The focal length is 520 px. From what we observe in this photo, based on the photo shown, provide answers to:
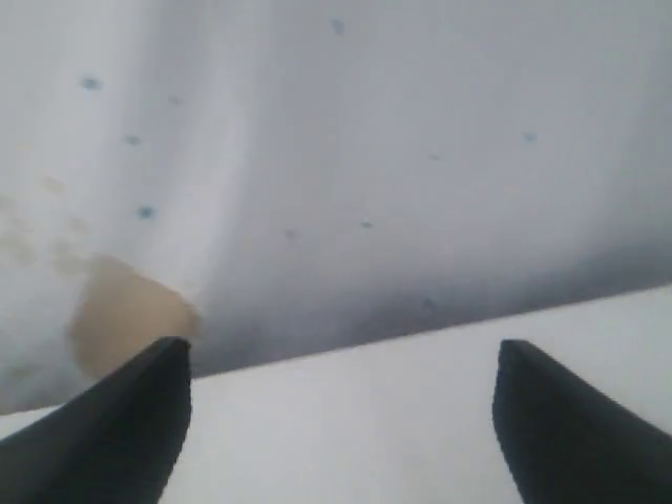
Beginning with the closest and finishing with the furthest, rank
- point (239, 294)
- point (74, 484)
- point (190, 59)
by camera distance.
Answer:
point (74, 484) → point (190, 59) → point (239, 294)

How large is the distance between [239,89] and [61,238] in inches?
7.06

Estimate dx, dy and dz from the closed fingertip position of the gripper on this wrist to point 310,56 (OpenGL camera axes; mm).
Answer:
(-18, 152, -241)

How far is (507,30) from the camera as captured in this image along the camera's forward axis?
0.392 meters

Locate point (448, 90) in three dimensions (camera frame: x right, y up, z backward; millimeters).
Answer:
(90, 109, -408)

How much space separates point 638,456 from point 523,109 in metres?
0.407

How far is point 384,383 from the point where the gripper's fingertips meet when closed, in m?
0.356

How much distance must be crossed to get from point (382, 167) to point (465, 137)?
0.075 m

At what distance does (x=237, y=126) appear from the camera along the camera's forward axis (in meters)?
0.377

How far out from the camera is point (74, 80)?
0.330 m

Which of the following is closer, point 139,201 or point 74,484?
point 74,484

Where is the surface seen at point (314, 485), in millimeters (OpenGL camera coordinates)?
(-15, -189, -385)

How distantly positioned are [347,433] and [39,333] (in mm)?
273

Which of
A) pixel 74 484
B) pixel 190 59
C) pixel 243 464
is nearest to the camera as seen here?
pixel 74 484

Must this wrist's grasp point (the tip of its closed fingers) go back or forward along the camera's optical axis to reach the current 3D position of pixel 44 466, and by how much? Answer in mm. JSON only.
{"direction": "back", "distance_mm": 53}

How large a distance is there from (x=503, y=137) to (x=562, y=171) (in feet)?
0.277

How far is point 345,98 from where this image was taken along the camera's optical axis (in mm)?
387

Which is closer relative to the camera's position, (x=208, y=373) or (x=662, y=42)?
(x=662, y=42)

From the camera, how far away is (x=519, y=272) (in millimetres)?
561

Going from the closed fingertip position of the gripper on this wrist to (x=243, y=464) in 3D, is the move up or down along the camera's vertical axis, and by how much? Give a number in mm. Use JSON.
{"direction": "down", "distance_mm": 147}

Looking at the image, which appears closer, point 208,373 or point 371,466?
point 371,466

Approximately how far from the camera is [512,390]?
108 mm

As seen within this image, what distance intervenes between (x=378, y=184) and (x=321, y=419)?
0.202 m

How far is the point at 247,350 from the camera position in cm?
52.0

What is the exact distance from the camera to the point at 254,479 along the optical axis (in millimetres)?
388

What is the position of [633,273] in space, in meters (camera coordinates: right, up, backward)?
(0.351, -0.052, -0.613)

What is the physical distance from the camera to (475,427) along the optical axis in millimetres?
425
